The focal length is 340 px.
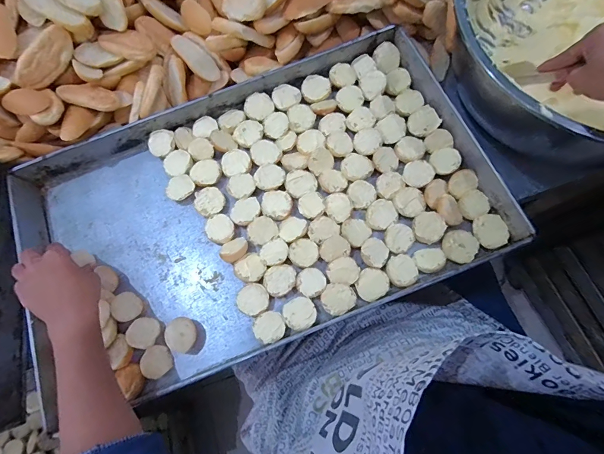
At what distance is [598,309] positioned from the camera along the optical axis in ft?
2.400

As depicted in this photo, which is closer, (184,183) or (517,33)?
(184,183)

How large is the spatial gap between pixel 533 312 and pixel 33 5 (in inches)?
50.28

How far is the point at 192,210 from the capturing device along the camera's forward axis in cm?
49.9

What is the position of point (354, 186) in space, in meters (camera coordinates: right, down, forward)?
(0.073, -0.057, 0.483)

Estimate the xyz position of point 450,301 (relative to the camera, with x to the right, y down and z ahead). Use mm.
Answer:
(222, 111, 515)

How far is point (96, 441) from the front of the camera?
0.307 m

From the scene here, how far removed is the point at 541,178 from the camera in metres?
0.478

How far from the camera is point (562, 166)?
455mm

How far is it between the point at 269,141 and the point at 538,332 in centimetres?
96.7

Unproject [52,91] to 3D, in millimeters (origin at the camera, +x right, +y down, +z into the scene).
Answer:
(-347, -188, 461)

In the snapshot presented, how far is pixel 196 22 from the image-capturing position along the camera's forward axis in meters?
0.502

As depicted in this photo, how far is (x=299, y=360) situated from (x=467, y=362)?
295 millimetres

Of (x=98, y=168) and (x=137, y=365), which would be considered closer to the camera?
(x=137, y=365)

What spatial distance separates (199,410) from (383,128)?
0.868m

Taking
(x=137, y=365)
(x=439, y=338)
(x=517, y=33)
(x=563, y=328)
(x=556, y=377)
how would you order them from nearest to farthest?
(x=556, y=377) → (x=439, y=338) → (x=137, y=365) → (x=517, y=33) → (x=563, y=328)

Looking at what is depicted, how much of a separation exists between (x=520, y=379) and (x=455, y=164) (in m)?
0.327

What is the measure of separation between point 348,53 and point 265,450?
23.27 inches

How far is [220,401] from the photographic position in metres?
0.985

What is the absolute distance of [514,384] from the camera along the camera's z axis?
211mm

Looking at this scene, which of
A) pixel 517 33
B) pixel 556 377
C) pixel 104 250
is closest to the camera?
pixel 556 377

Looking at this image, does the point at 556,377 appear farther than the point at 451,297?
No

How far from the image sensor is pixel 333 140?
0.504 meters
